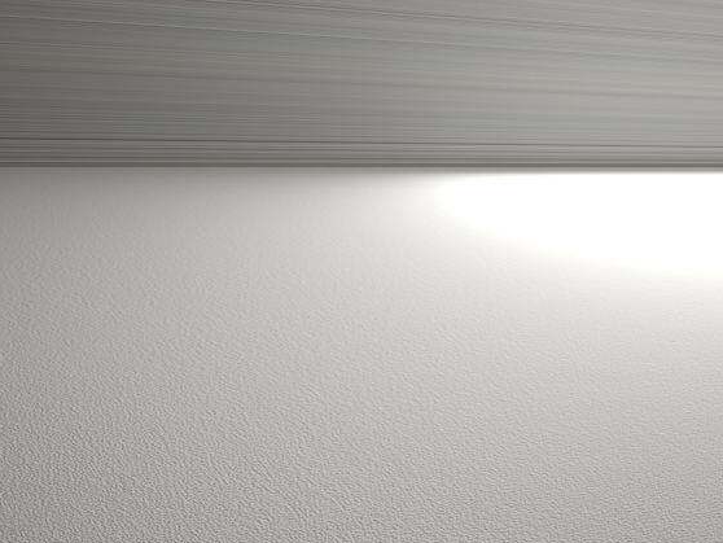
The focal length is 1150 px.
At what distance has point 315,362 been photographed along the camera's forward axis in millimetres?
2270

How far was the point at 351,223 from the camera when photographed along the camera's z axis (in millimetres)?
3425

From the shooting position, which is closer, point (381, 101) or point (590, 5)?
point (381, 101)

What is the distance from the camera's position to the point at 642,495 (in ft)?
6.08

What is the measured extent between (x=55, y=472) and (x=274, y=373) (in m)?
0.56

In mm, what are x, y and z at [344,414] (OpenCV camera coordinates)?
(-31, 246, 2040)

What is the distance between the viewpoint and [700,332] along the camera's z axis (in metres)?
2.73

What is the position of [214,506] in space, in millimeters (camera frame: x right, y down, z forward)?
(-209, 331, 1674)

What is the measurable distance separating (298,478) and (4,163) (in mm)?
2268

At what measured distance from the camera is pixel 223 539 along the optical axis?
1.59 m

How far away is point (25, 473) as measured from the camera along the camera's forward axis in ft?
5.59

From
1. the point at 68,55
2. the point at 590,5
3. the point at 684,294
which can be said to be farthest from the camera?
the point at 590,5

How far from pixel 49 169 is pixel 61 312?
145 cm

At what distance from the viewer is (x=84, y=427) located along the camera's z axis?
6.16 feet

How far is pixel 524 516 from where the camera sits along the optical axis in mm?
1745

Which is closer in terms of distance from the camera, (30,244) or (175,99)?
(30,244)

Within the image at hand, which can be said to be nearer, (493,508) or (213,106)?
(493,508)

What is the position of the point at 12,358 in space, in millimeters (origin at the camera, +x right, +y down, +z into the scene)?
(-641, 157, 2125)

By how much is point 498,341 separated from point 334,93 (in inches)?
74.5

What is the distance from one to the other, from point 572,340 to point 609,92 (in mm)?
2479

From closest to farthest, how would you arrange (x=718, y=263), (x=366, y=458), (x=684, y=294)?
(x=366, y=458) < (x=684, y=294) < (x=718, y=263)

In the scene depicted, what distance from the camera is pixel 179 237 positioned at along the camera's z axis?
10.0 feet

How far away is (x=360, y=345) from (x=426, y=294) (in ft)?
1.44
